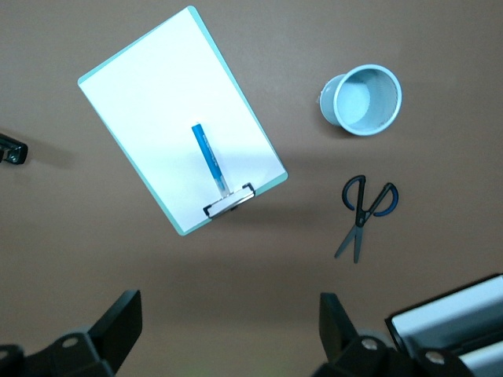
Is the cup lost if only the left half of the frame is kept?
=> yes
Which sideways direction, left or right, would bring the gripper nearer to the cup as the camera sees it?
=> right
